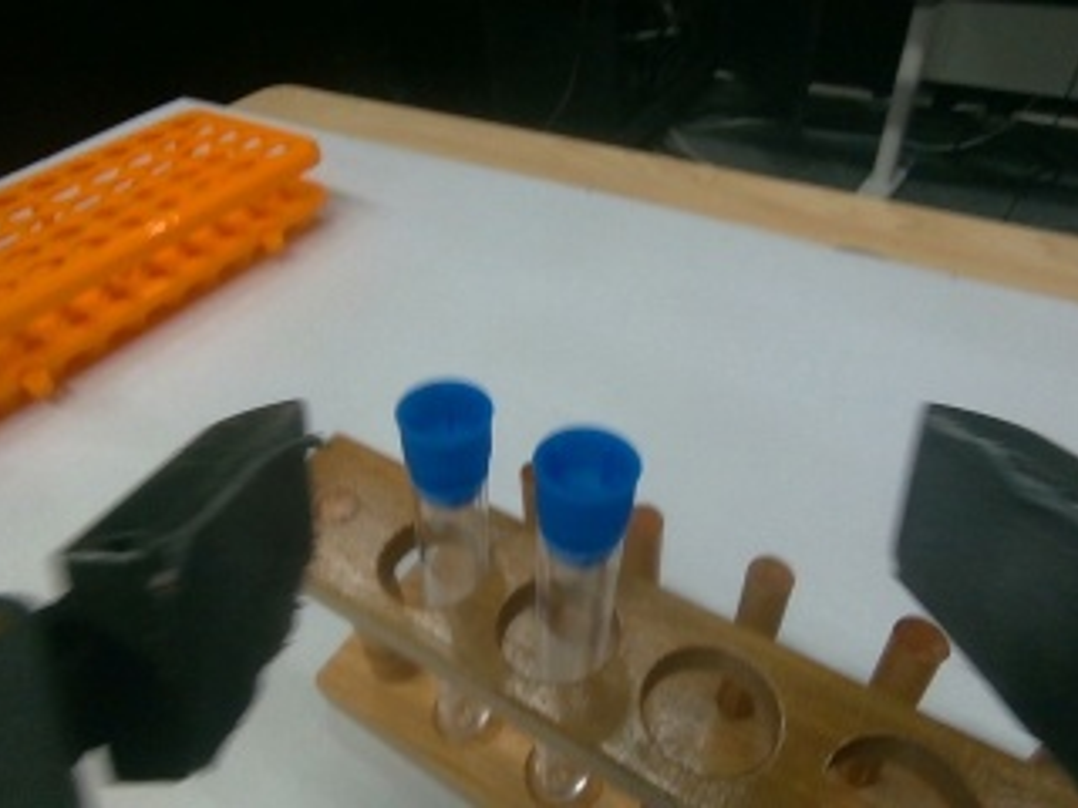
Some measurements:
> In this image, is the blue cap at (446, 409) narrower than 3 cm? (yes/no)
yes
> Give the depth of the orange rack relative to the camera. I need it in centimetres.
32.1 cm
> Need the blue cap at (446, 409)'s length. I need it in centimetres.
2.1 cm
> Work out how far the blue cap at (446, 409) is from the camera's viewpoint. I need it in centimetres.
12.6 cm
